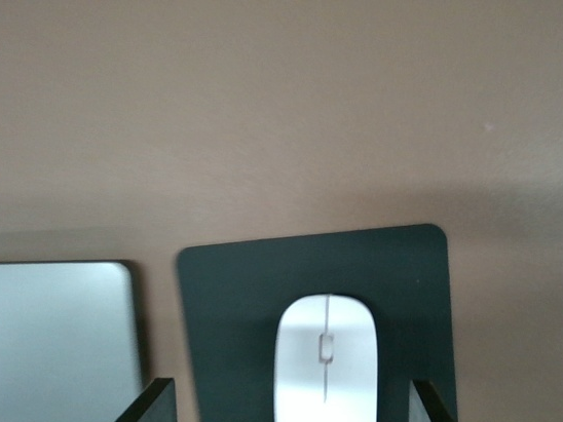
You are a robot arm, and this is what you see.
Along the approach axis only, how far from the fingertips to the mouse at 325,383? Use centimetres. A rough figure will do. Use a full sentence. Along the gripper's pointing direction, the mouse at 325,383 lies ahead of the fingertips by 7 centimetres.
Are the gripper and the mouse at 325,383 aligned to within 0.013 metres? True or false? false
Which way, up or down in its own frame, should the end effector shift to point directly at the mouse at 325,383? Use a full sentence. In the gripper's frame, the vertical direction toward the mouse at 325,383 is down.
